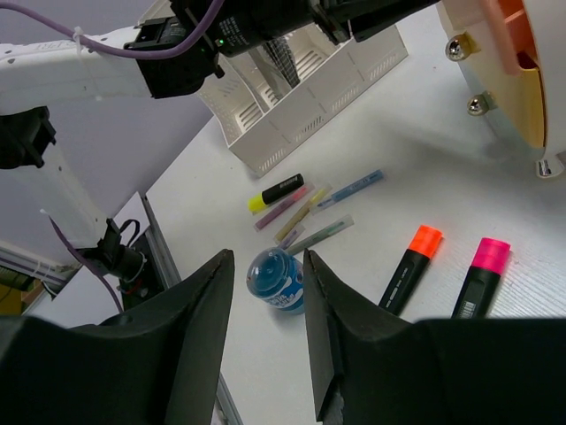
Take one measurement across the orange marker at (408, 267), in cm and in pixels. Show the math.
Actual size ~ 2.5 cm
Edge pixels: (400, 263), (421, 275)
Size in pixels = sqrt((421 - 400)**2 + (275 - 263)**2) = 24 px
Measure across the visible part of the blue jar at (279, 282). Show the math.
Actual size ~ 6.1 cm
Edge pixels: (269, 303), (293, 257)
Size in pixels = sqrt((293 - 269)**2 + (303 - 257)**2) = 52 px
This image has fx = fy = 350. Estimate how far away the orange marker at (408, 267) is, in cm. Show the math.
Depth = focal length * actual size / size in pixels = 350 * 2.5 / 24 = 36.5 cm
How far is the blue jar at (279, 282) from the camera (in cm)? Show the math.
Depth = focal length * actual size / size in pixels = 350 * 6.1 / 52 = 41.1 cm
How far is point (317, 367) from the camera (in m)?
0.099
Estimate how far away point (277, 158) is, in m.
0.622
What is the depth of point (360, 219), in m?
0.458
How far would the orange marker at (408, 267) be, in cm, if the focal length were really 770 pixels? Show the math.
Depth = focal length * actual size / size in pixels = 770 * 2.5 / 24 = 80.2 cm
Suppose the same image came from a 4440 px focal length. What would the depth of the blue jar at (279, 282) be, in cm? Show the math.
Depth = focal length * actual size / size in pixels = 4440 * 6.1 / 52 = 520.8 cm
